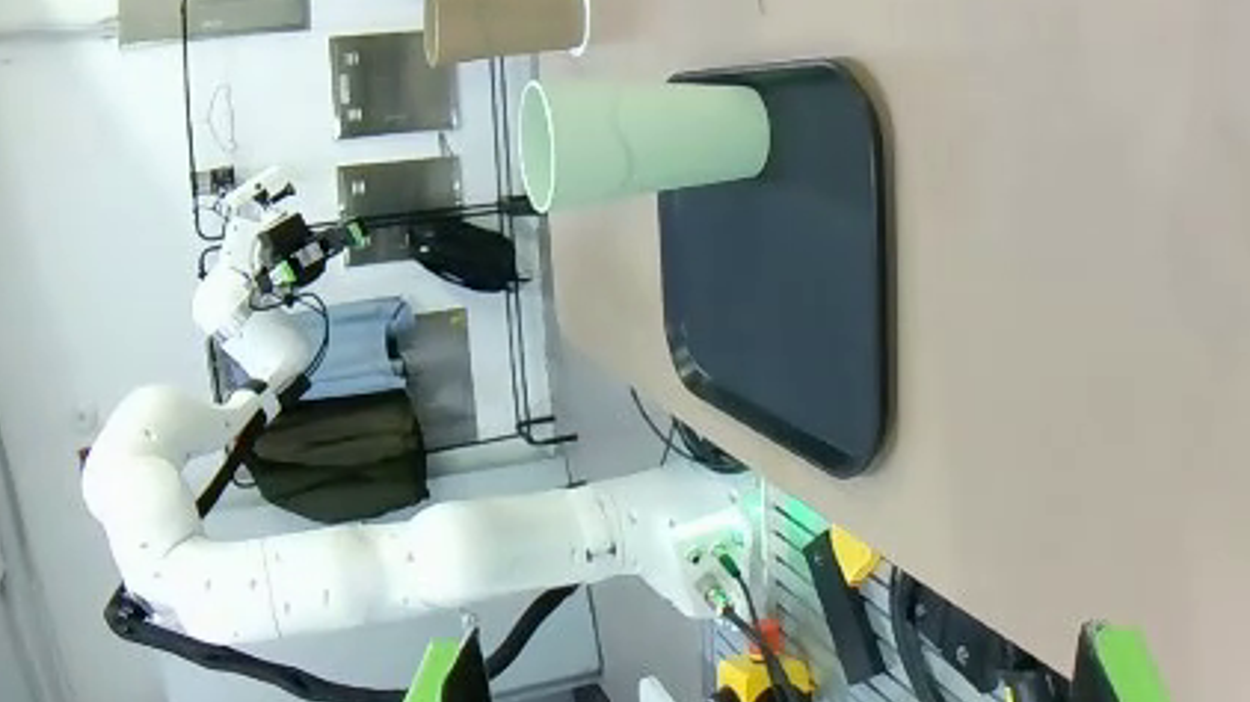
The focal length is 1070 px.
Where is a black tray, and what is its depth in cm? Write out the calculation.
Pixel: (777, 327)
Opposite edges: (771, 67), (779, 443)
Span in pixels = √((779 - 771)² + (443 - 67)²) = 376 px
Physical span ≈ 26.3 cm
Depth = focal length · physical span / span in pixels = 1070 · 26.3 / 376 = 74.8 cm
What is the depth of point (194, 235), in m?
3.990
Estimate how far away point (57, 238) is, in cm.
375.8
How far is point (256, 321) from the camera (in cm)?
127.6
